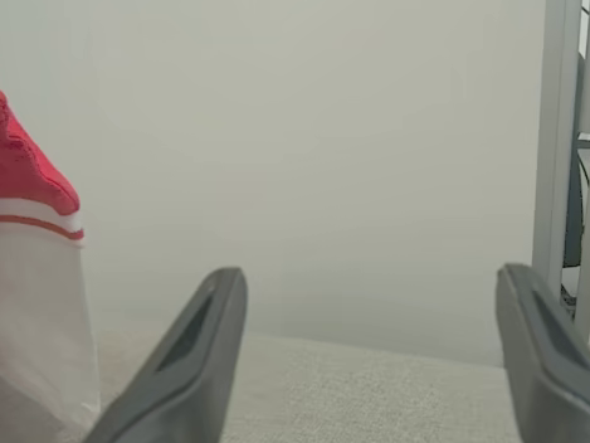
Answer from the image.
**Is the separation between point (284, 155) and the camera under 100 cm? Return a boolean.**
True

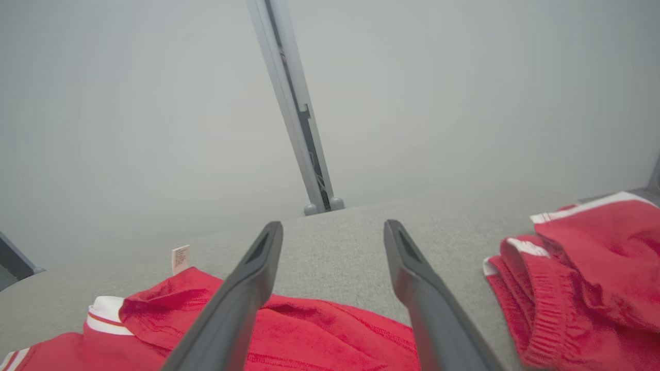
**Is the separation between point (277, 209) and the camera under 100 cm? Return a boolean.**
True

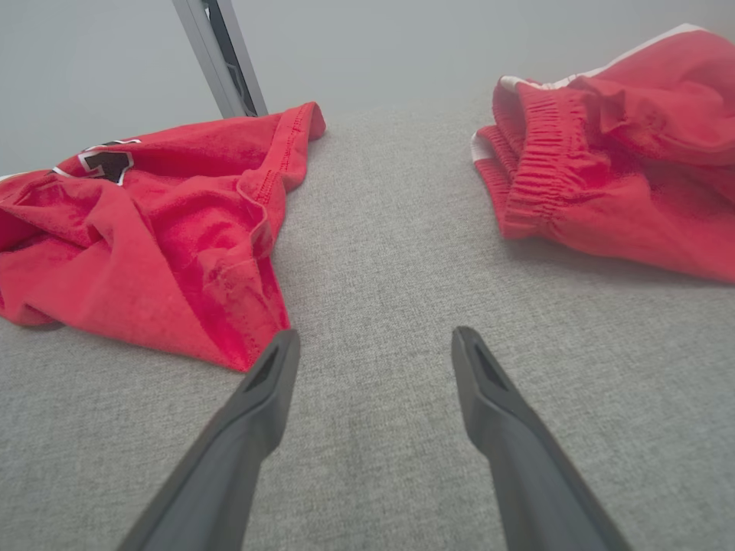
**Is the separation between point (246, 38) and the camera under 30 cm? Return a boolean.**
False

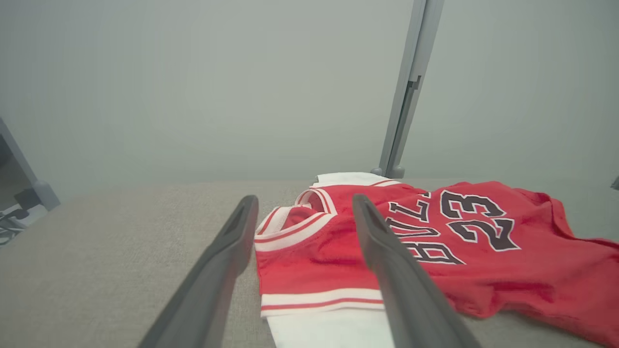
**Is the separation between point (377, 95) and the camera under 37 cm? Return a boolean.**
False

